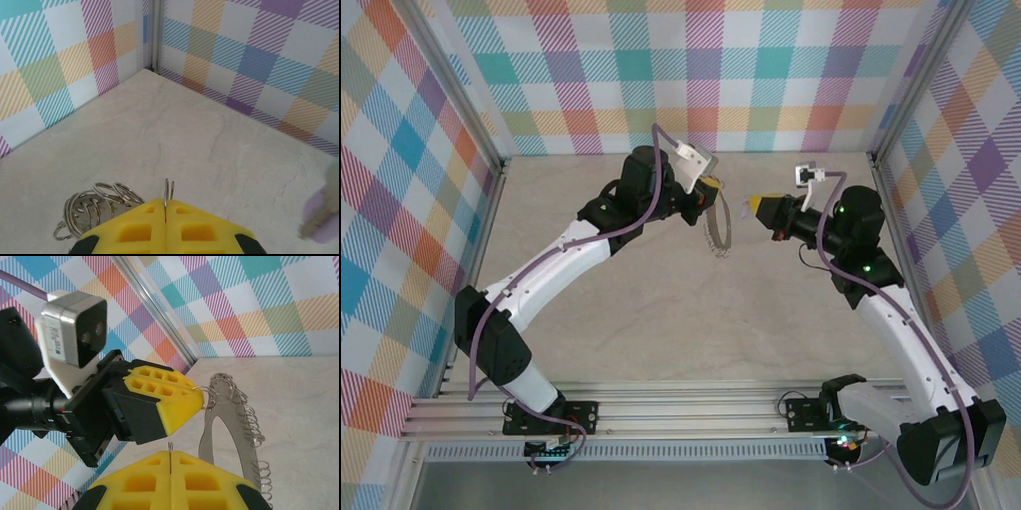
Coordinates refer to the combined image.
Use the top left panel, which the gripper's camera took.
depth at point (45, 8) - 41 cm
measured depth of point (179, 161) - 50 cm
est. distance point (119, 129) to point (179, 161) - 17 cm
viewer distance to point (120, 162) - 48 cm
